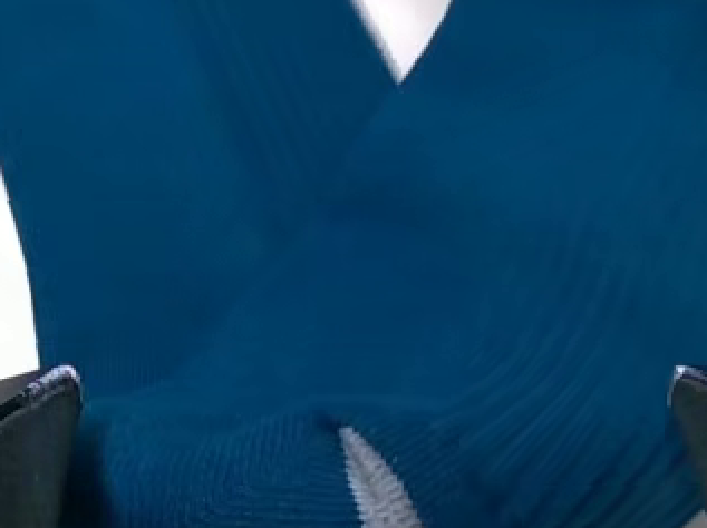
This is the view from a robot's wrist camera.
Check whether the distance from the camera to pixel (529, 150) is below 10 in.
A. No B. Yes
B.

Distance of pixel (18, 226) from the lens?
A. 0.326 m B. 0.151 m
B.

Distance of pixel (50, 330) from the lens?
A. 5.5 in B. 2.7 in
A.

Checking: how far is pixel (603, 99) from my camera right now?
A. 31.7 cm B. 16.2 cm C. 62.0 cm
B.

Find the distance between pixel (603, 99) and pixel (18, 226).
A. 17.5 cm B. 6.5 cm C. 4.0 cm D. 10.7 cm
D.

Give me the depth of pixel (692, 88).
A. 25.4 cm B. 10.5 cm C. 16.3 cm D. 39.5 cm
C.

